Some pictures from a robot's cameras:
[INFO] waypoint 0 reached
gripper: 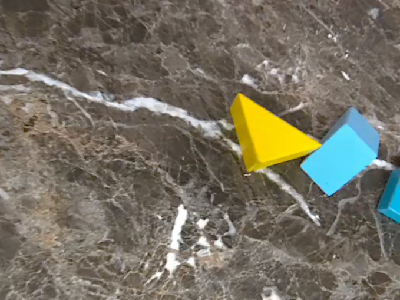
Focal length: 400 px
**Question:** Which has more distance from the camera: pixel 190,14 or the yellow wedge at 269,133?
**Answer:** pixel 190,14

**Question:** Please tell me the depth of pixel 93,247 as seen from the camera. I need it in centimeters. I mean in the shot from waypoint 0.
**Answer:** 23.7 centimetres

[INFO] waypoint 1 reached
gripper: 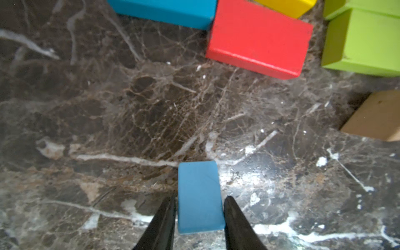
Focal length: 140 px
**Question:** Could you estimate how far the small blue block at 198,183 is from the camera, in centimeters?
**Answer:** 9.4 centimetres

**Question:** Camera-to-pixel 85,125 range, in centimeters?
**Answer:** 9.3 centimetres

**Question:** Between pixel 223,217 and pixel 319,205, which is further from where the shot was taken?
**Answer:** pixel 319,205

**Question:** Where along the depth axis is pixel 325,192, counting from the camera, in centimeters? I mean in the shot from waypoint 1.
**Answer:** 12.0 centimetres

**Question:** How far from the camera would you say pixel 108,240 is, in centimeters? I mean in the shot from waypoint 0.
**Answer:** 23.8 centimetres

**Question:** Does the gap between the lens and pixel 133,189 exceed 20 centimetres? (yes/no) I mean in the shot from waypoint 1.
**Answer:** no

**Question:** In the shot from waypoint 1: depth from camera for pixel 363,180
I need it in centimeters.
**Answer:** 12.2 centimetres

